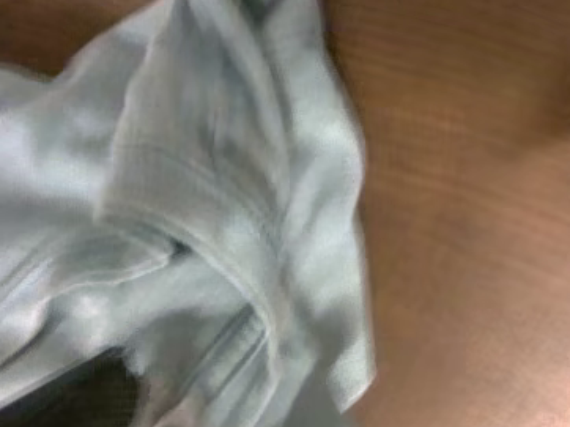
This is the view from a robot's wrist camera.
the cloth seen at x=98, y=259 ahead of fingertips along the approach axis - 4.6 centimetres
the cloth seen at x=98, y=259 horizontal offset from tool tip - 7.2 centimetres left
